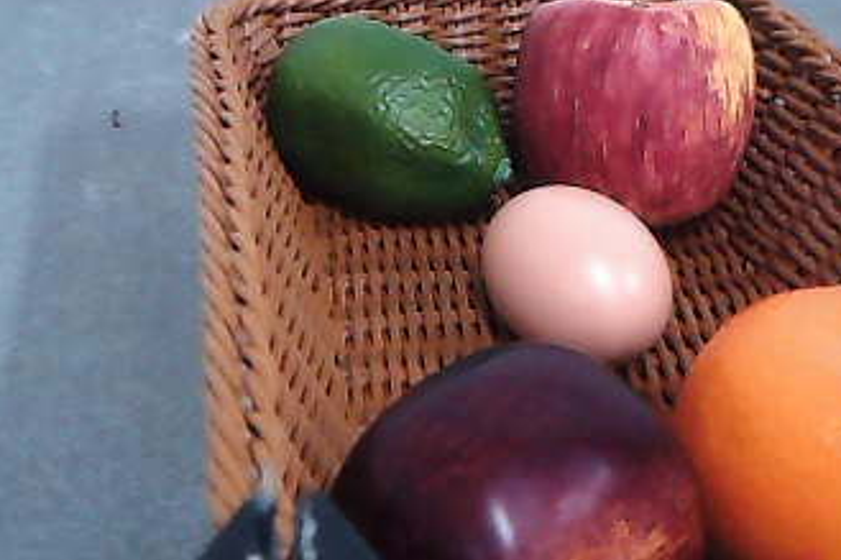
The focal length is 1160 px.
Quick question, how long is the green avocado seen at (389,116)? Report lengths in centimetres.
8.2 centimetres
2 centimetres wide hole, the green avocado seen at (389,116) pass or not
No
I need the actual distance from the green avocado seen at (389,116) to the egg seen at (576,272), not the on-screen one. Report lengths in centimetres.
8.4 centimetres
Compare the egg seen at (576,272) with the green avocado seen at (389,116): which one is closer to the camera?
The egg
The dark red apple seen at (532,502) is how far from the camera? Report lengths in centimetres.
19.6 centimetres
